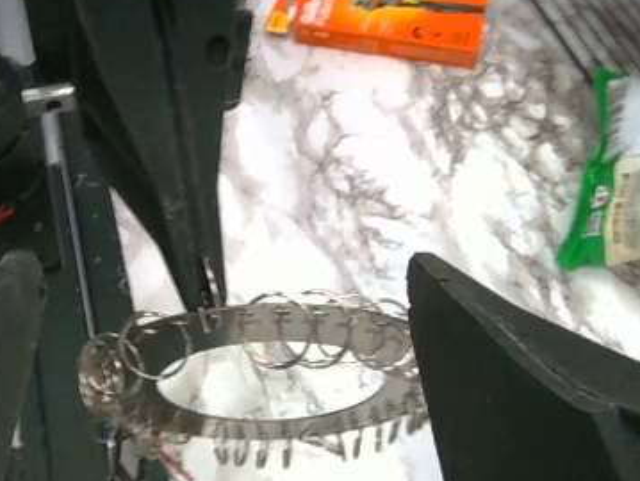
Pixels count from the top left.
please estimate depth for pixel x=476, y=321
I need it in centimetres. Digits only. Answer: 10.9
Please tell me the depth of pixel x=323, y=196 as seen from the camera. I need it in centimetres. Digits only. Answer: 59.7
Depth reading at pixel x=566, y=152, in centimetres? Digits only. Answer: 61.7
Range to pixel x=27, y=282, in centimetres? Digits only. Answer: 13.8
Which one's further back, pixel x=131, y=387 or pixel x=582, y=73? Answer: pixel x=582, y=73
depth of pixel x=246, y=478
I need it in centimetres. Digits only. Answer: 48.6
